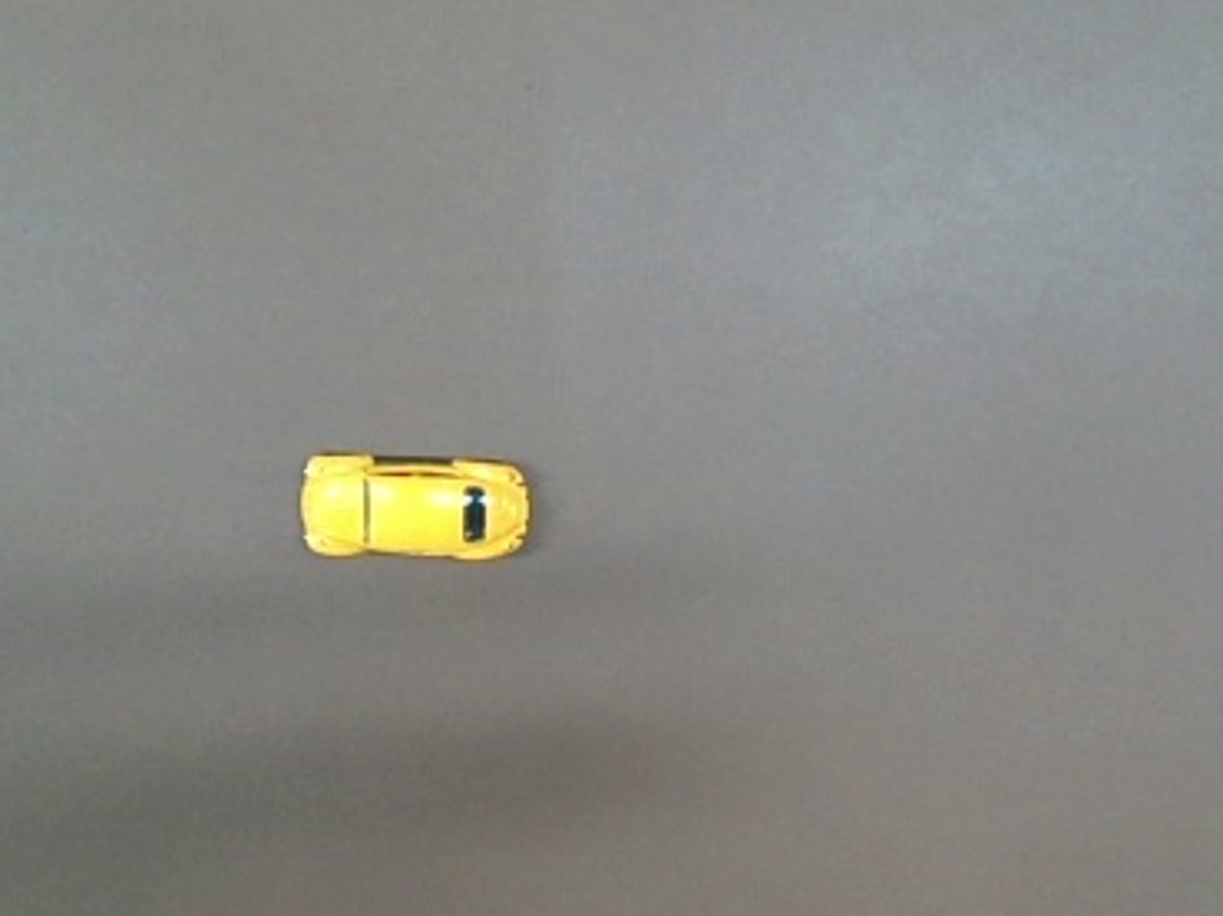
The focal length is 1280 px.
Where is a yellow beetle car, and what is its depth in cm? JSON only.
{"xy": [464, 510], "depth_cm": 57.7}
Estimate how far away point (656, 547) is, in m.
0.614
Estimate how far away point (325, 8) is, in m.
0.581
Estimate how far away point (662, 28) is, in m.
0.580
